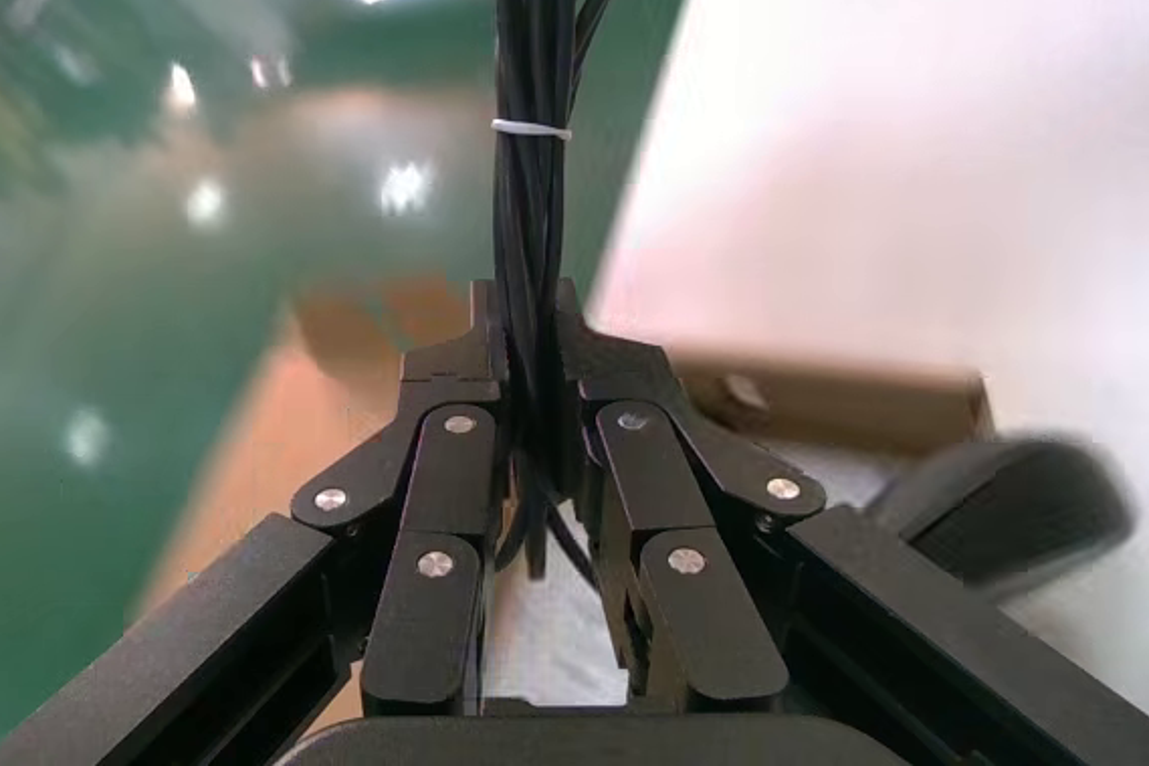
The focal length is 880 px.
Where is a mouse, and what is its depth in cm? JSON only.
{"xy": [1010, 504], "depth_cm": 25.0}
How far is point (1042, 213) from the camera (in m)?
0.349
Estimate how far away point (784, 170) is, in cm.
43.3
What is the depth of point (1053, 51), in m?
0.385
